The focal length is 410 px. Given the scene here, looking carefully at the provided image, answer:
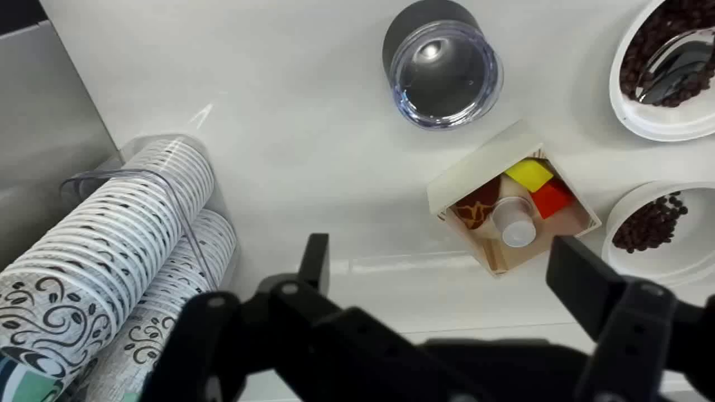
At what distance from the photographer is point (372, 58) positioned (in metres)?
0.41

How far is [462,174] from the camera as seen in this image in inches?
17.90

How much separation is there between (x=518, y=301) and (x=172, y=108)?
0.52 meters

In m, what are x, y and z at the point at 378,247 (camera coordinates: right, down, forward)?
(0.025, 0.060, 0.549)

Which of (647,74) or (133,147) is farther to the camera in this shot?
(133,147)

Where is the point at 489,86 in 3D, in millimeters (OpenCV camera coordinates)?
(98, -87, 310)

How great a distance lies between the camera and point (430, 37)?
292 mm

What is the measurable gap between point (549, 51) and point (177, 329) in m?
0.42

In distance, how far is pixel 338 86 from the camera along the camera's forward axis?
0.43m

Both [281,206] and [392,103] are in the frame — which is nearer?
[392,103]

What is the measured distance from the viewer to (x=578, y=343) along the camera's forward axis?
0.65m

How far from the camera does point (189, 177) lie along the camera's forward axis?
0.44 metres

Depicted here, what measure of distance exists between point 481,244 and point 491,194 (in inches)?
2.69

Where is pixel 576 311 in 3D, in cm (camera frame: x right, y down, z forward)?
(7.4, 3.7, 13.9)

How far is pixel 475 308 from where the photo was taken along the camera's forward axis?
610mm

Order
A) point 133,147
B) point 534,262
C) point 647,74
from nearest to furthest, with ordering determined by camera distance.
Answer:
1. point 647,74
2. point 133,147
3. point 534,262

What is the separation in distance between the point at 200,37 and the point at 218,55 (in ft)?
0.07

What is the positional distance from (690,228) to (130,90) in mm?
677

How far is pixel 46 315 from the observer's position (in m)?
0.27

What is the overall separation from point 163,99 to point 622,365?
46.5 centimetres

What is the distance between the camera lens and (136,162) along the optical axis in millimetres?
429

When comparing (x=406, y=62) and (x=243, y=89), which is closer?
(x=406, y=62)

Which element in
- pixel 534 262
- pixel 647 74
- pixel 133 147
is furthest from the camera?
pixel 534 262
